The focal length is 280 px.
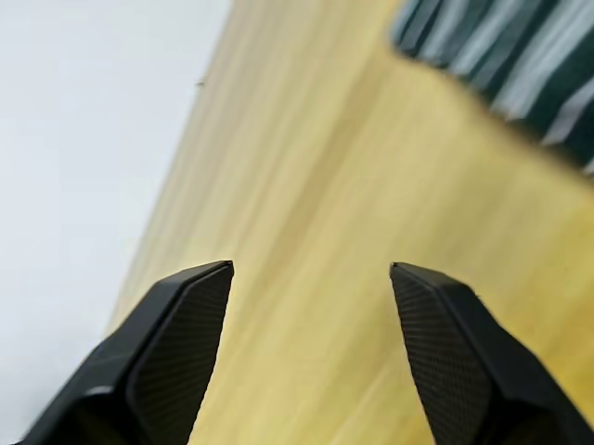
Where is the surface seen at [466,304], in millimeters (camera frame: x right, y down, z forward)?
(38, 15, 64)

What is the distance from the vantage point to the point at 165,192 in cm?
61.1

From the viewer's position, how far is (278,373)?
204mm

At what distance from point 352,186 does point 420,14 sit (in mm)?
118

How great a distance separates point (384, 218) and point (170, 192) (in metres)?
0.569

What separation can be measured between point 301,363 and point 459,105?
180 millimetres

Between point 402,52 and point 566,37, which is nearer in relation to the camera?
point 566,37

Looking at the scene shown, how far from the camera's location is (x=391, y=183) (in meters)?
0.171

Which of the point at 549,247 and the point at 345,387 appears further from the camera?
the point at 345,387

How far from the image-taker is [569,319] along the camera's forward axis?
0.095 meters

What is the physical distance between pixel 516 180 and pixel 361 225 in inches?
3.26

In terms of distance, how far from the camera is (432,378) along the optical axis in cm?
6.9

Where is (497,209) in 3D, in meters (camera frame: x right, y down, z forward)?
(0.084, -0.014, 0.121)

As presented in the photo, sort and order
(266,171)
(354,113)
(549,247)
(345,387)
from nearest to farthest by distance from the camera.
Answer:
(549,247) < (345,387) < (354,113) < (266,171)

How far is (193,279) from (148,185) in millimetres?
603

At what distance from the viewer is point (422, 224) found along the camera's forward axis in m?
0.147

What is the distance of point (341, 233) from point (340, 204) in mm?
23

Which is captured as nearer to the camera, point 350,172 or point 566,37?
point 566,37

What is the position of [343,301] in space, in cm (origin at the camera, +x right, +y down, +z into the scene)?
(2.7, 3.8, 17.5)

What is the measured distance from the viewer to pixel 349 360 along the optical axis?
0.528 ft

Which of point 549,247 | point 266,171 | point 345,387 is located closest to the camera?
point 549,247

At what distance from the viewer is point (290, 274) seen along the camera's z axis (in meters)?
0.227

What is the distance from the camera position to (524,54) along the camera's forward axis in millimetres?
123
